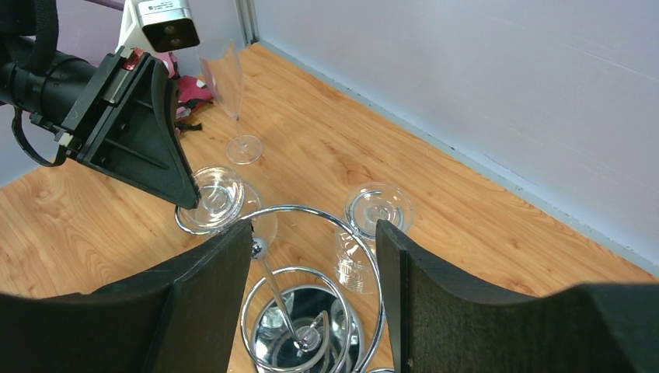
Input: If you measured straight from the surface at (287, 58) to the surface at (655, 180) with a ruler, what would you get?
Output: around 27.7 inches
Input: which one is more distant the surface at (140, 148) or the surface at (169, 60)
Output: the surface at (169, 60)
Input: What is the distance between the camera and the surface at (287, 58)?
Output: around 31.2 inches
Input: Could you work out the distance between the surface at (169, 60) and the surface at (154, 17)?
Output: around 16.4 inches
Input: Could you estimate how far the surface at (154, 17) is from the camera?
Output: around 10.6 inches
